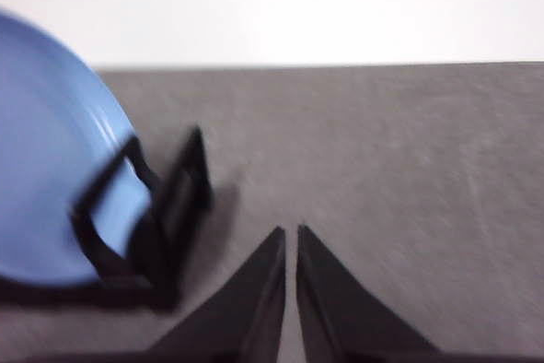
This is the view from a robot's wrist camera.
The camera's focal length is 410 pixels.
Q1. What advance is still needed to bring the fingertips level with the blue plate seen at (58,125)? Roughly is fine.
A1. 22 cm forward.

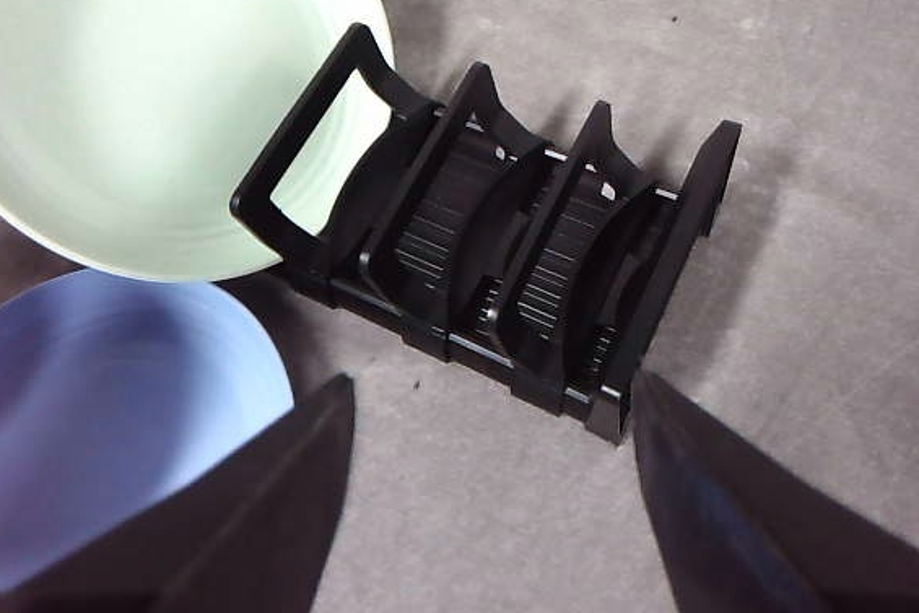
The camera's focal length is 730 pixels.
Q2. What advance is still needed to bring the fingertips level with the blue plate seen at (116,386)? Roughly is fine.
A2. 19 cm forward.

